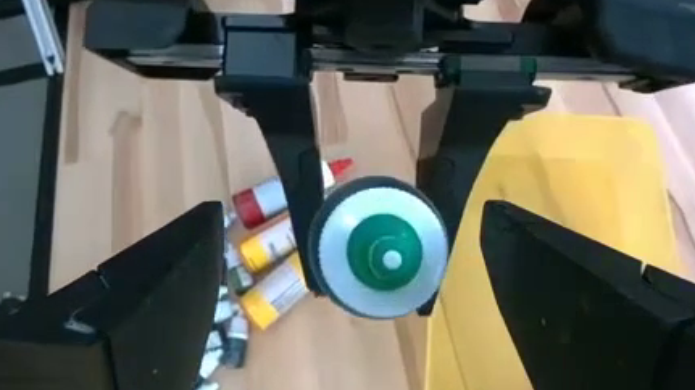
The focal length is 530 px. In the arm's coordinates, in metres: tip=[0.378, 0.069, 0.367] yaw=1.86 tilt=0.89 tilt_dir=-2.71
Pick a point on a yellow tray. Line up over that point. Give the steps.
Yellow tray: pixel (576, 200)
Where the gripper would land: (364, 228)
Offset right in the image ≈ 0.171 m
Offset up in the image ≈ 0.153 m
Image right, in the arm's axes = (cos(yaw), sin(yaw)) = (cos(1.86), sin(1.86)) = (-0.285, 0.958)
Image up, in the arm's axes = (-sin(yaw), cos(yaw)) = (-0.958, -0.285)
Move = offset right · image right + offset up · image up = 0.171 · (-0.285, 0.958) + 0.153 · (-0.958, -0.285) = (-0.195, 0.120) m
Goal = tip + move = (0.378, 0.069) + (-0.195, 0.120) = (0.183, 0.189) m
Length of the move = √((-0.195)² + 0.120²) = 0.229 m
Lined up before the move (within 0.02 m)? 0.229 ≥ 0.02, so no
